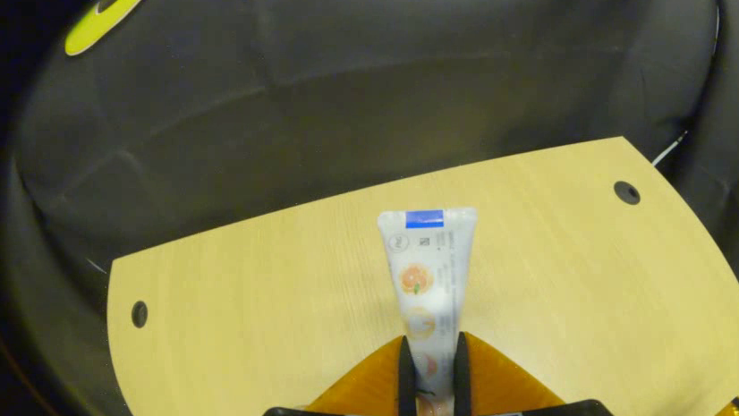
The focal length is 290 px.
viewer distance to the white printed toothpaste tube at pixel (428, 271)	10.6 cm.
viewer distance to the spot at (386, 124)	40.2 cm.
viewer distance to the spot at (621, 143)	40.7 cm.
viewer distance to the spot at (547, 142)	45.5 cm.
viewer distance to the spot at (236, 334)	30.2 cm.
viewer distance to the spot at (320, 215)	41.1 cm.
